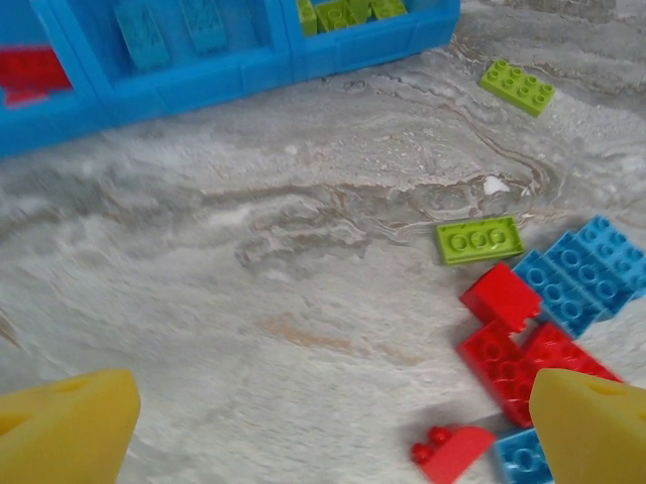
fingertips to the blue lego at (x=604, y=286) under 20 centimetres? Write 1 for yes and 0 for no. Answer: 0
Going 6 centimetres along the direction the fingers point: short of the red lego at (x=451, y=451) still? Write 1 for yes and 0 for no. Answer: 1
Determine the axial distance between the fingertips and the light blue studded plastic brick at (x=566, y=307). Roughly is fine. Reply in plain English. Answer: 17 centimetres in the pointing direction.
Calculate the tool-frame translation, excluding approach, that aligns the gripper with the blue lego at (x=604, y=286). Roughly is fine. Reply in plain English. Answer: The sideways and vertical offset from the gripper's axis to the blue lego at (x=604, y=286) is 20 centimetres right and 8 centimetres down.
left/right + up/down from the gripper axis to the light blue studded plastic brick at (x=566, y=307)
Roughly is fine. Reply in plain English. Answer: To center the light blue studded plastic brick at (x=566, y=307) on the tool axis, the gripper moves 17 centimetres right and 9 centimetres down.
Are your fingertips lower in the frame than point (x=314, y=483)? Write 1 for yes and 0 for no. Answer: 0.
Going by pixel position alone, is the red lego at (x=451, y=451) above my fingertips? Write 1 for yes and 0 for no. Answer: 0.
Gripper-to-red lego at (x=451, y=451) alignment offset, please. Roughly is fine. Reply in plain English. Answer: 7 centimetres right and 15 centimetres down.
